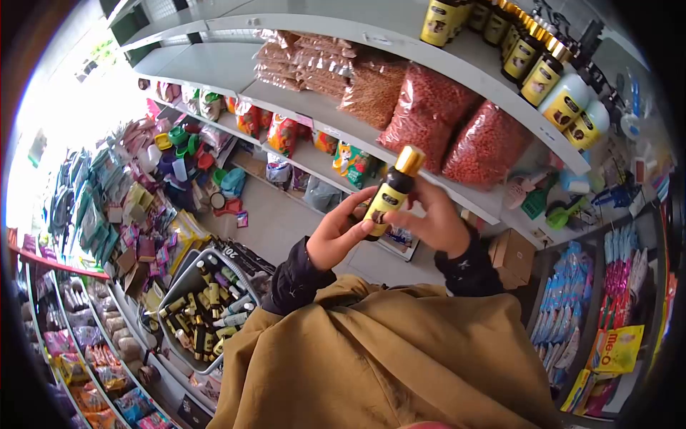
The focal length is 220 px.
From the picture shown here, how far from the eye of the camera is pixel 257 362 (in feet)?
0.609

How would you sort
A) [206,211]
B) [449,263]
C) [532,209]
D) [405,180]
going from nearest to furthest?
[405,180] < [449,263] < [532,209] < [206,211]

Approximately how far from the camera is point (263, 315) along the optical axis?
29.9 cm

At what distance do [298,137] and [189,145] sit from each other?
0.864m

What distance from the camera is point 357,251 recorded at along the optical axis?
4.337 feet

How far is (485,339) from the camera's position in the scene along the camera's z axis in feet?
0.638

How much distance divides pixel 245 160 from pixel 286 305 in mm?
1340

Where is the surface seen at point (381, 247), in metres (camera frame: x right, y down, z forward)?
(0.208, 0.155, 1.298)

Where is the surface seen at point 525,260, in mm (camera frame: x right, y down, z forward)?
(1057, 231, 968)

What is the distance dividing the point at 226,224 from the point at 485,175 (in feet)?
4.672

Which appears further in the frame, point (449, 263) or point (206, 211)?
point (206, 211)

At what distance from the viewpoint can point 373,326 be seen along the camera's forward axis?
22.9cm

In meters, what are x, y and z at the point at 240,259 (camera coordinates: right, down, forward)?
(-0.412, 0.148, 0.787)

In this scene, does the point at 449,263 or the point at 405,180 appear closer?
the point at 405,180

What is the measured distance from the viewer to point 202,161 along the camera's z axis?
1232 millimetres

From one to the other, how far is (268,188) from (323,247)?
119.5cm

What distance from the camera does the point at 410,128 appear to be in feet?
1.453

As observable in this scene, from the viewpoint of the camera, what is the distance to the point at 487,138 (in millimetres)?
378

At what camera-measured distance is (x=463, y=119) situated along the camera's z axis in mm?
423

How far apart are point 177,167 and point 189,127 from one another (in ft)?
1.035

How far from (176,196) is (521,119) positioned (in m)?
1.612

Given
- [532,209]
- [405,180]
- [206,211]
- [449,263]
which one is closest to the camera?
[405,180]

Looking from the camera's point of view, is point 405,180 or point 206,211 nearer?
point 405,180
